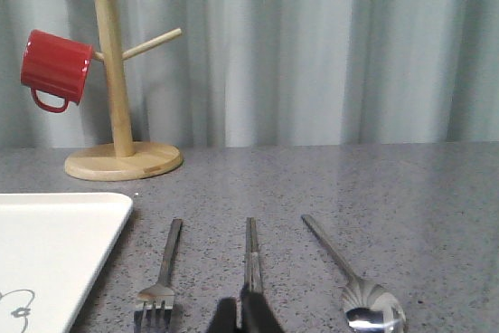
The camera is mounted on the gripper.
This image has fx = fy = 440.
Query: If the robot visits the fork located at (153,311) first and then the spoon located at (374,312), which way does it travel between them, right or left?
Result: Right.
Query: After the wrist spins the camera 180 degrees about its viewing axis, where does the fork located at (153,311) appear, left or right?
Result: Right.
